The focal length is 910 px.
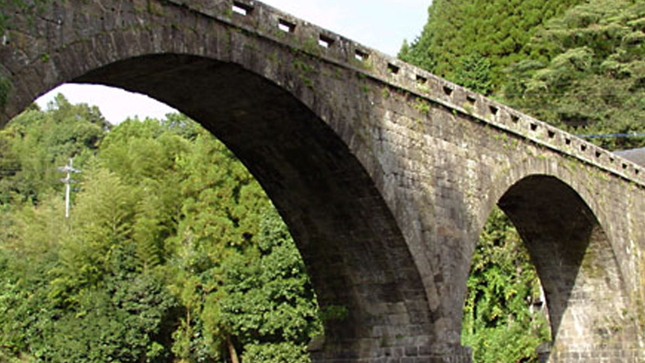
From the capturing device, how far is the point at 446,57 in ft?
174

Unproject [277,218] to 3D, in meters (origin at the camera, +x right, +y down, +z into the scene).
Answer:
(-1.67, 1.37, 33.85)

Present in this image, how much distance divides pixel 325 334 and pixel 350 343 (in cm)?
59

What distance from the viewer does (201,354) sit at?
35.6 meters

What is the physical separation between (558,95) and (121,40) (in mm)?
35836

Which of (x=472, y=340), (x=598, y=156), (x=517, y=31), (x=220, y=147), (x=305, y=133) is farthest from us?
(x=517, y=31)

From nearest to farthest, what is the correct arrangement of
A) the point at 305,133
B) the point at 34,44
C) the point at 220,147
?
1. the point at 34,44
2. the point at 305,133
3. the point at 220,147

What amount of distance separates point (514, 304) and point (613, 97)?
651 inches

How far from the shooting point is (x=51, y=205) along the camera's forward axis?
4609 centimetres

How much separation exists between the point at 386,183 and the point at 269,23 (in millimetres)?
3774

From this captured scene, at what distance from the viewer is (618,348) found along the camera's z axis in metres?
24.2

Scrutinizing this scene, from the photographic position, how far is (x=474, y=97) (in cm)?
1867

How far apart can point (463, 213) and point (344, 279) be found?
2.67 metres

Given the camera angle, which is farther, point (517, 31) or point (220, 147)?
point (517, 31)

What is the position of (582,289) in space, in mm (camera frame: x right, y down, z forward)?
(7035, 2927, 24539)

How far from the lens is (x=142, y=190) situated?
41190 millimetres

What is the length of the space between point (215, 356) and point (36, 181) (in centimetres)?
3127

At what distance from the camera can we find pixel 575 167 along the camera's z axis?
22066 millimetres

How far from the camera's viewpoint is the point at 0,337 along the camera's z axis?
33553 mm

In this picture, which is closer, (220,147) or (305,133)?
(305,133)

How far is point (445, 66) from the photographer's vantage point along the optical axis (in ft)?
173

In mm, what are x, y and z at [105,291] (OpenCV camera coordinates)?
(-8471, 4301, 35715)

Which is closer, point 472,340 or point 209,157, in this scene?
point 472,340
